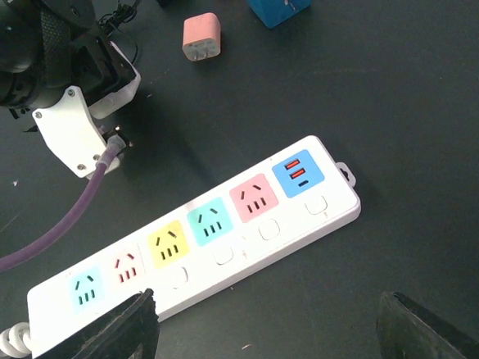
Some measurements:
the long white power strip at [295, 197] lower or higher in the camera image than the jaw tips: higher
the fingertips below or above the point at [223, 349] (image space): above
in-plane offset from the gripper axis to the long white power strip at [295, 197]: 2.4 centimetres to the right; 4.0 centimetres down
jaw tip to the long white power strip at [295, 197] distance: 16.7 centimetres
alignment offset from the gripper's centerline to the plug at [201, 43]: 7.5 centimetres to the left; 7.1 centimetres up
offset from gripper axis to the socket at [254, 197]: 1.0 centimetres to the left; 4.5 centimetres down
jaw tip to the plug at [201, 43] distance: 34.8 centimetres
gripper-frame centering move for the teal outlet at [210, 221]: 4.7 centimetres to the left; 6.4 centimetres down
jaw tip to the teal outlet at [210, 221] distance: 18.0 centimetres
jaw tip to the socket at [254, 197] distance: 17.5 centimetres
